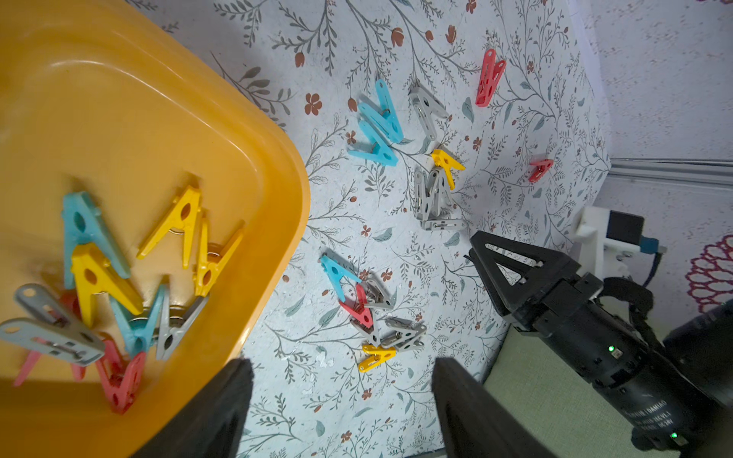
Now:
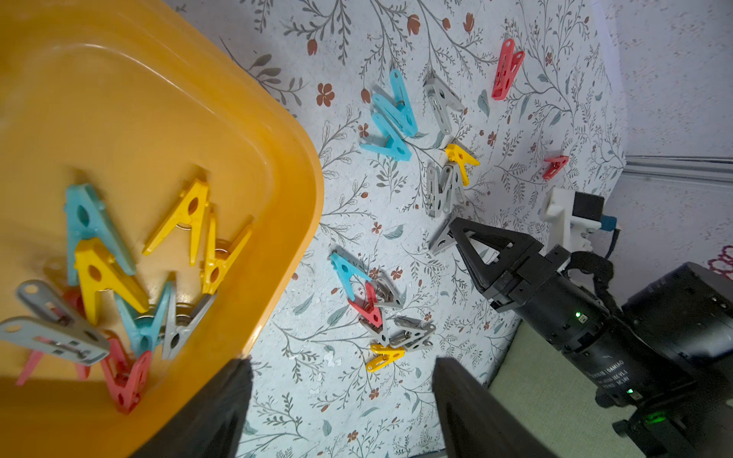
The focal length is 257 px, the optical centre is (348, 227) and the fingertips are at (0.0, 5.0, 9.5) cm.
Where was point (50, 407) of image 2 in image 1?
[47, 407]
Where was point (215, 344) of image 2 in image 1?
[208, 345]
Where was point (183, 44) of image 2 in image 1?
[174, 62]
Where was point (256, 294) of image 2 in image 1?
[247, 296]
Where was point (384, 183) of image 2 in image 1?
[372, 188]
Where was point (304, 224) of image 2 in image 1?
[291, 229]
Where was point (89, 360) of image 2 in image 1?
[84, 361]
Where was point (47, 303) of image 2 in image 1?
[44, 306]
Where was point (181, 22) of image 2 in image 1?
[170, 41]
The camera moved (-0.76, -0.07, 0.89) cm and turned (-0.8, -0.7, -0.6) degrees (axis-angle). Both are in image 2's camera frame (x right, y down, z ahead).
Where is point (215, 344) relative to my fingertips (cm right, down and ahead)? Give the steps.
Same point in image 1: (208, 345)
Lens distortion: small
Corrected for the turn = (208, 345) rotated by (0.8, 0.7, 0.6) degrees = (212, 338)
Disparity in y = 338 − 344 = -6 px, too small to triangulate
Depth by eye ≈ 17.6 cm
Right of the camera ≈ -9.1 cm
Down from the camera ≈ 7.5 cm
Offset = (right, down, depth) − fingertips = (-9.1, 7.5, 17.6) − (0.0, 5.0, 9.5) = (-9.1, 2.5, 8.1) cm
Between the fingers? no
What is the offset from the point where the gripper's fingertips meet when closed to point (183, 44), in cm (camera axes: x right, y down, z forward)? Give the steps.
Same point in image 1: (174, 62)
Lens distortion: small
Corrected for the turn = (174, 62) rotated by (0.8, 0.7, 0.6) degrees = (179, 56)
Disparity in y = 56 − 44 = 12 px
Pixels from centre = 56 − 227 = -171 px
Depth = (focal length × move down − pixels from centre × move ahead) / disparity = (257 × (-0.07) − (-171) × 0.89) / 12 = (-17.99 − (-152.19)) / 12 = 134.2 / 12 = 11.2 cm
Right of the camera ≈ -7.2 cm
Down from the camera ≈ -7.5 cm
Offset = (right, down, depth) − fingertips = (-7.2, -7.5, 11.2) − (0.0, 5.0, 9.5) = (-7.2, -12.5, 1.7) cm
Between the fingers? no
